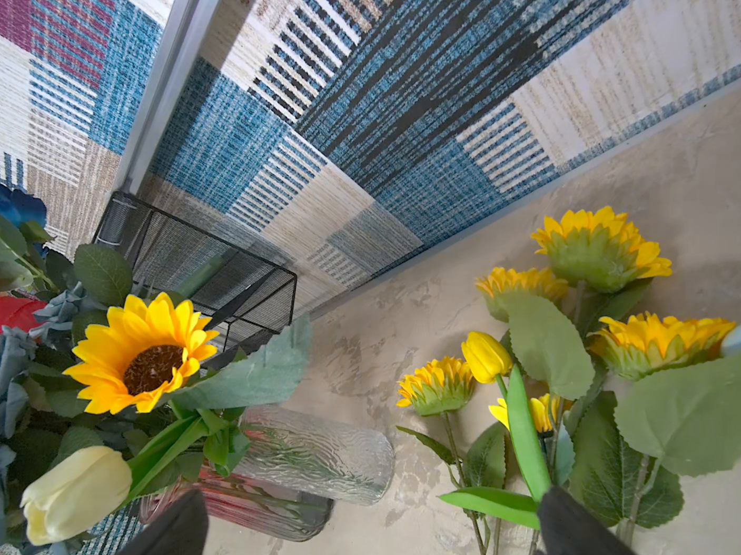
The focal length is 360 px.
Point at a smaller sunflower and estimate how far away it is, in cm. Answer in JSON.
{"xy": [535, 281], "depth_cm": 33.2}
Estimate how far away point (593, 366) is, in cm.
28.2
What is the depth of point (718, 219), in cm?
28.6
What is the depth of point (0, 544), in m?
0.225
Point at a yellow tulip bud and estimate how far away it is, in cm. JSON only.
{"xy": [79, 492], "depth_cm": 16.6}
